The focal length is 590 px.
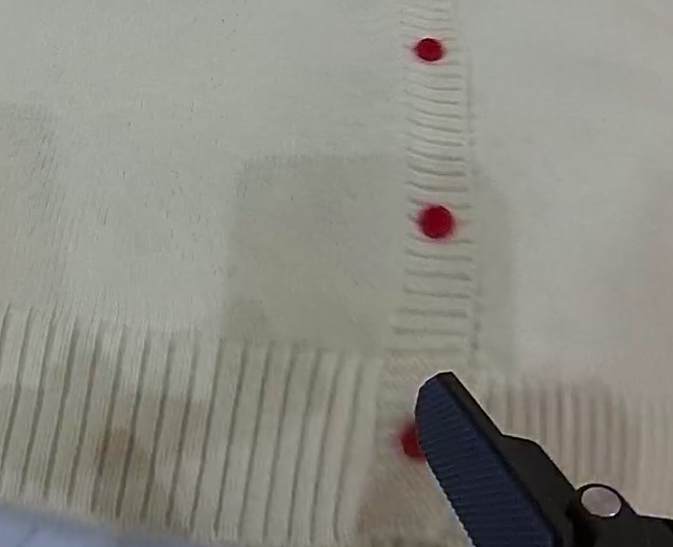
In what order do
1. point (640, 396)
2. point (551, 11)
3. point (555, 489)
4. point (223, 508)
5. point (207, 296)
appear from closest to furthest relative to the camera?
point (555, 489), point (223, 508), point (207, 296), point (640, 396), point (551, 11)

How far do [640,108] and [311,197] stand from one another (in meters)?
0.20

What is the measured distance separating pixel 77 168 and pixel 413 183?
12.3 centimetres

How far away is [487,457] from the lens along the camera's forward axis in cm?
9.5

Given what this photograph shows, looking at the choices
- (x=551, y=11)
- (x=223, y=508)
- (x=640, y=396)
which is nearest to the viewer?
(x=223, y=508)

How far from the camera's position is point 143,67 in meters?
0.22

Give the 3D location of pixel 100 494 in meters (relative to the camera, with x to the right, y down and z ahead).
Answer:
(-0.066, 0.067, 0.156)

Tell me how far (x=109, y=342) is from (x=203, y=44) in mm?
135

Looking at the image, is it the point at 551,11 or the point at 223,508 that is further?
the point at 551,11

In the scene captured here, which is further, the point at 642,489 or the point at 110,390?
the point at 642,489

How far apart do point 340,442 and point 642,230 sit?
0.16m

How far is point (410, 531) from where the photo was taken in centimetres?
16.4

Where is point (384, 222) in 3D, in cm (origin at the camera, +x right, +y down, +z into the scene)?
(1.7, -1.7, 20.4)

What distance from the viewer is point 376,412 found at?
177 mm

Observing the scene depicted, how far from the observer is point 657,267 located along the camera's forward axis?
9.07 inches

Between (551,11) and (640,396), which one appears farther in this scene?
(551,11)

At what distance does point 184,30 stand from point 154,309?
131 mm

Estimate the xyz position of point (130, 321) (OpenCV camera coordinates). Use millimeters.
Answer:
(-63, 16, 175)

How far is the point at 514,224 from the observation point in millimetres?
217

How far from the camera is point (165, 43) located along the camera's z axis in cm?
22.9

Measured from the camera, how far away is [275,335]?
7.13 inches

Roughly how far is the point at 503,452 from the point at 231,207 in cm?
13.2

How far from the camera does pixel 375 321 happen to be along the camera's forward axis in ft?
0.62
